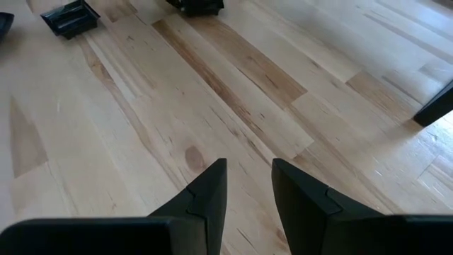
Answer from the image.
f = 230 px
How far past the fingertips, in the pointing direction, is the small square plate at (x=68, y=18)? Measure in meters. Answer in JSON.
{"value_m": 0.258}
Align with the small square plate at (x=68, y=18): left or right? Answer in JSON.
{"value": "left"}
